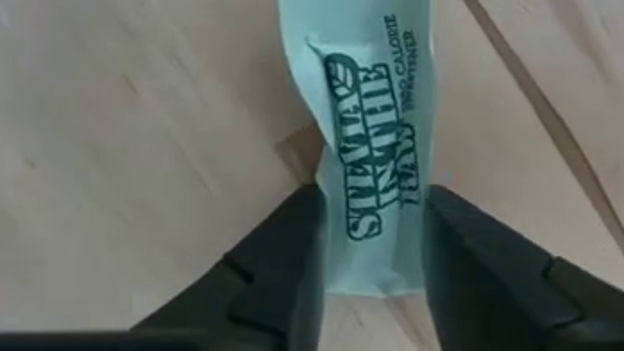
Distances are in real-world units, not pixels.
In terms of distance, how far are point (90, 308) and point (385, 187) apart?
0.200 ft

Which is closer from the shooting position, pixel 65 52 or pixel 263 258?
pixel 263 258

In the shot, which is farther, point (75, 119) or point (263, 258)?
point (75, 119)

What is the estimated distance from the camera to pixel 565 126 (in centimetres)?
10.0

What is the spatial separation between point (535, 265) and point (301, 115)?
4.6 cm

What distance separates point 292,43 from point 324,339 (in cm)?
5.6

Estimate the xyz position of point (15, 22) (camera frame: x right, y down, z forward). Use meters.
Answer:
(-0.051, -0.027, 0.100)

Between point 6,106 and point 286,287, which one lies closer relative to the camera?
point 286,287

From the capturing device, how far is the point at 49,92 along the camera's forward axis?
103 millimetres

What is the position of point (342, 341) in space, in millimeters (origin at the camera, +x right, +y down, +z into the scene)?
(6, 31, 113)

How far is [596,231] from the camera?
10.5 centimetres

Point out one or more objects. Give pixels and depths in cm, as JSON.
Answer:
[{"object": "green-and-white Stevia packet", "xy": [365, 129], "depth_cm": 9.4}]

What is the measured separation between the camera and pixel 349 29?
92mm

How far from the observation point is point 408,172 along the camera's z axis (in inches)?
3.81

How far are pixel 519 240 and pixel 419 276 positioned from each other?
25mm

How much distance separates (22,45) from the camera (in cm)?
10.1

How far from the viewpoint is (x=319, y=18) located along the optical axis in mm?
92

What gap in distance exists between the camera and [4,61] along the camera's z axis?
10.2 centimetres
